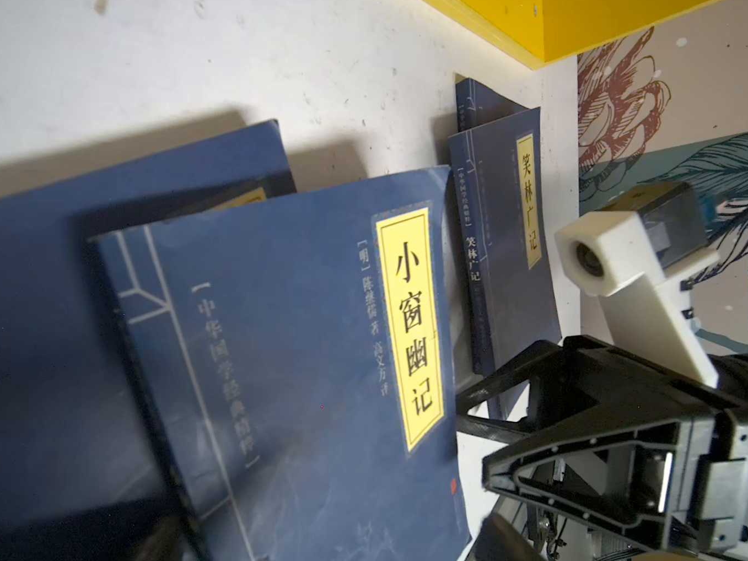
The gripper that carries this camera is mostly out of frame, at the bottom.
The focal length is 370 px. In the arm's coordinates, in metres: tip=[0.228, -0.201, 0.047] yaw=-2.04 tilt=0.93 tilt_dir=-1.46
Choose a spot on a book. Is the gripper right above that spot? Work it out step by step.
Book: pixel (290, 325)
Going straight down, the gripper lands at: (265, 504)
Offset right in the image ≈ 0.007 m
Offset up in the image ≈ 0.048 m
Image right, in the arm's axes = (cos(yaw), sin(yaw)) = (cos(-2.04), sin(-2.04)) = (-0.452, -0.892)
Image up, in the arm's axes = (-sin(yaw), cos(yaw)) = (0.892, -0.452)
Move = offset right × image right + offset up × image up = 0.007 × (-0.452, -0.892) + 0.048 × (0.892, -0.452) = (0.040, -0.028) m
Goal = tip + move = (0.228, -0.201) + (0.040, -0.028) = (0.268, -0.229) m
Distance to move = √(0.040² + (-0.028)²) = 0.049 m
Lined up (within 0.02 m)? 0.049 ≥ 0.02, so no
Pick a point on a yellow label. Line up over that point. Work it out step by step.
Yellow label: pixel (403, 241)
Going straight down, the gripper lands at: (265, 504)
Offset right in the image ≈ 0.060 m
Offset up in the image ≈ 0.079 m
Image right, in the arm's axes = (cos(yaw), sin(yaw)) = (cos(-2.04), sin(-2.04)) = (-0.452, -0.892)
Image up, in the arm's axes = (-sin(yaw), cos(yaw)) = (0.892, -0.452)
Move = offset right × image right + offset up × image up = 0.060 × (-0.452, -0.892) + 0.079 × (0.892, -0.452) = (0.043, -0.089) m
Goal = tip + move = (0.228, -0.201) + (0.043, -0.089) = (0.271, -0.290) m
Distance to move = √(0.043² + (-0.089)²) = 0.099 m
Lined up before the move (within 0.02 m)? 0.099 ≥ 0.02, so no
